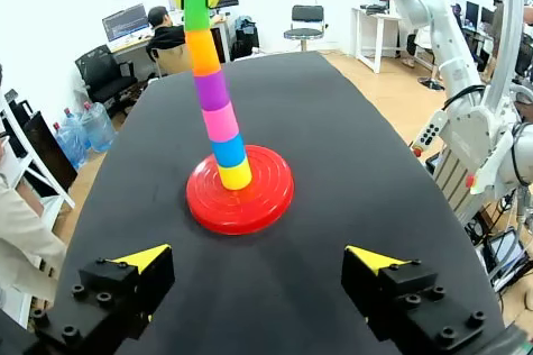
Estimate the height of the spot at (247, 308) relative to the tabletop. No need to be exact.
It's 0 in up.

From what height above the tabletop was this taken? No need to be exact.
The camera is at 11 in.

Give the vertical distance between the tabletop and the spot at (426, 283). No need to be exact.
Its height is 8 in.

